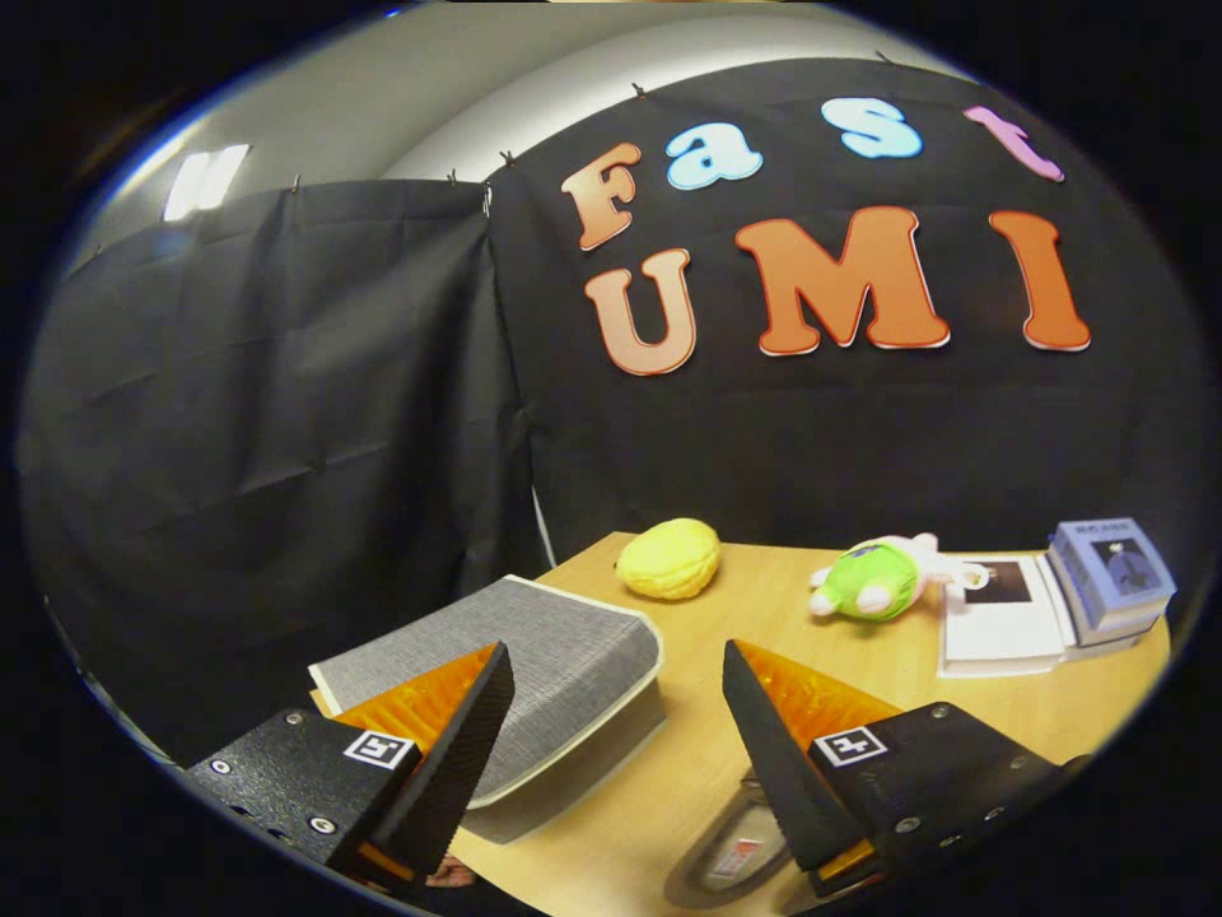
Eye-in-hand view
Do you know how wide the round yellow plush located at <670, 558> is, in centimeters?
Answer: It's about 15.2 centimeters across.
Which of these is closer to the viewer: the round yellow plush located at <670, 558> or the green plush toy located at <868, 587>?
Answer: The green plush toy is the nearer one.
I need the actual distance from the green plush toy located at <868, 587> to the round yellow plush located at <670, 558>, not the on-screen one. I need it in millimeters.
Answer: roughly 292 millimeters
